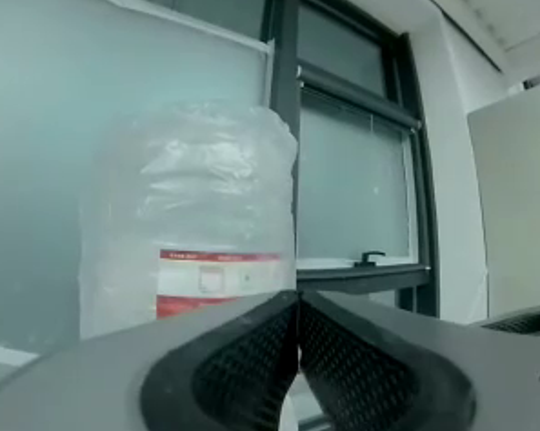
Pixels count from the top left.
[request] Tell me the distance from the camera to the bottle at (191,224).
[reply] 24.8 centimetres
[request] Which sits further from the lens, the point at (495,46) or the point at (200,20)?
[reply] The point at (495,46)
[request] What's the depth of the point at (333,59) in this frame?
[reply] 128.9 centimetres
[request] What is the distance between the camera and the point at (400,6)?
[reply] 120.8 centimetres
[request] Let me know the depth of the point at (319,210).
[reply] 105.5 centimetres
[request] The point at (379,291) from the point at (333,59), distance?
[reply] 118.3 centimetres
